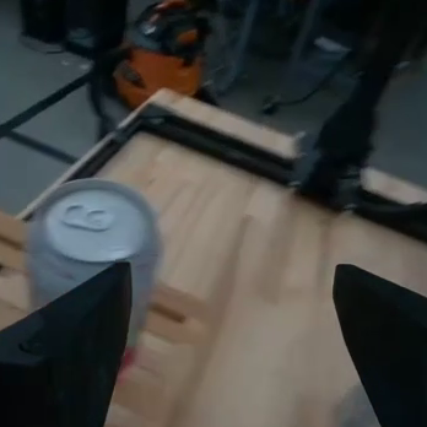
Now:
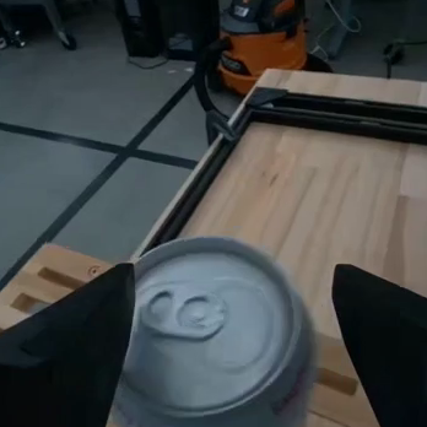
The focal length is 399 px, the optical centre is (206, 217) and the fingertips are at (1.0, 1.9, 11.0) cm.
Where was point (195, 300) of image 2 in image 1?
[97, 212]
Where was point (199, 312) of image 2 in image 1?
[99, 217]
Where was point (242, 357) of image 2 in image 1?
[120, 242]
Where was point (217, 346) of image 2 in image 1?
[106, 235]
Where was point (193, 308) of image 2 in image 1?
[95, 215]
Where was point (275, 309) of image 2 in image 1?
[143, 224]
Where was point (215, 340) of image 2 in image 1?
[105, 232]
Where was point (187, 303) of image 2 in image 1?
[91, 212]
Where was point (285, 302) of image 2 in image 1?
[149, 224]
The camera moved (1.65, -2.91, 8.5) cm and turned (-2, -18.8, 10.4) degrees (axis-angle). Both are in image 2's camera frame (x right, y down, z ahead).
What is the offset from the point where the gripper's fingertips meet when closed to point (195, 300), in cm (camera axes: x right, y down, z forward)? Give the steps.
Same point in image 1: (97, 212)
Lens distortion: small
Without the rotation = (97, 212) rotated by (2, 18.8, -10.4) degrees = (229, 206)
Parallax in y = 206 − 300 = -94 px
Pixels from centre = 206 − 217 = -11 px
Depth = (focal length × move down − pixels from centre × move ahead) / parallax = (399 × (-2.91) − (-11) × 8.5) / (-94) = (-1161.09 − (-93.5)) / (-94) = -1067.59 / (-94) = 11.4 cm
Right of the camera = (x − centre x) × depth / focal length = (195 − 206) × 11.4 / 399 = -0.3 cm
Down from the camera = (y − centre y) × depth / focal length = (300 − 217) × 11.4 / 399 = 2.4 cm
Offset = (right, down, depth) − fingertips = (-0.3, 2.4, 11.4) − (1.0, 1.9, 11.0) = (-1.3, 0.5, 0.4) cm
Is that point where the fingertips would close? yes
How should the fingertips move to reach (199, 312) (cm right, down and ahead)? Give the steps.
Same point in image 1: (99, 217)
Lens distortion: small
Without the rotation = (99, 217) rotated by (2, 18.8, -10.4) degrees = (232, 210)
Parallax in y = 210 − 312 = -102 px
Pixels from centre = 210 − 217 = -7 px
Depth = (focal length × move down − pixels from centre × move ahead) / parallax = (399 × (-2.91) − (-7) × 8.5) / (-102) = (-1161.09 − (-59.5)) / (-102) = -1101.59 / (-102) = 10.8 cm
Right of the camera = (x − centre x) × depth / focal length = (199 − 206) × 10.8 / 399 = -0.2 cm
Down from the camera = (y − centre y) × depth / focal length = (312 − 217) × 10.8 / 399 = 2.6 cm
Offset = (right, down, depth) − fingertips = (-0.2, 2.6, 10.8) − (1.0, 1.9, 11.0) = (-1.2, 0.7, -0.2) cm
Is that point where the fingertips would close? yes
